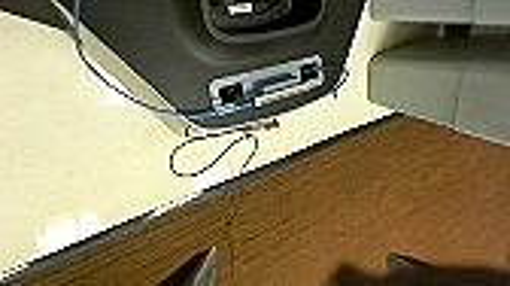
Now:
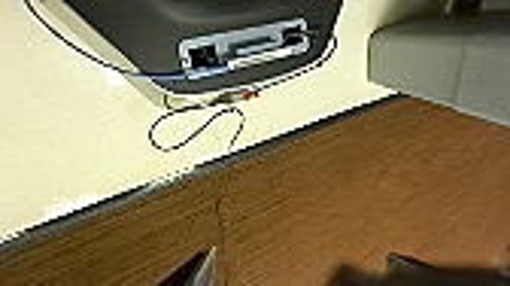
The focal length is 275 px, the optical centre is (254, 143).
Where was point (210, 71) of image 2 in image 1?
[238, 107]
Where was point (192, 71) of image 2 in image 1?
[222, 108]
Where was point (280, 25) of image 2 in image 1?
[298, 62]
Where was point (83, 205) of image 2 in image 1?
[100, 229]
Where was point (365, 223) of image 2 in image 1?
[369, 239]
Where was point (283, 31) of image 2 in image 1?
[301, 68]
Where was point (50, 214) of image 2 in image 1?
[66, 240]
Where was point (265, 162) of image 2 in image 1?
[273, 183]
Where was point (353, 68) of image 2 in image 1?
[355, 90]
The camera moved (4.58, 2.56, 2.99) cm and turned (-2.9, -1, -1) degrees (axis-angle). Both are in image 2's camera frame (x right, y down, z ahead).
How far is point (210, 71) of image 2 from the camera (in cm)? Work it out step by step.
In image 1: (238, 107)
Lens distortion: small
Corrected for the turn = (238, 107) rotated by (2.9, 1, 1) degrees = (243, 93)
Shift in x = 243 - 210 = 33 px
Pixels from centre = 243 - 254 = -11 px
Depth = (focal length * move right - pixels from centre * move ahead) / shift = (275 * 4.58 - (-11) * 2.99) / 33 = (1259.5 - (-32.89)) / 33 = 1292.39 / 33 = 39.2 cm
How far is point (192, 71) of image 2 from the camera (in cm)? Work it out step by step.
In image 1: (222, 108)
Lens distortion: small
Corrected for the turn = (222, 108) rotated by (2.9, 1, 1) degrees = (227, 93)
Shift in x = 227 - 192 = 35 px
Pixels from centre = 227 - 254 = -27 px
Depth = (focal length * move right - pixels from centre * move ahead) / shift = (275 * 4.58 - (-27) * 2.99) / 35 = (1259.5 - (-80.73)) / 35 = 1340.23 / 35 = 38.3 cm
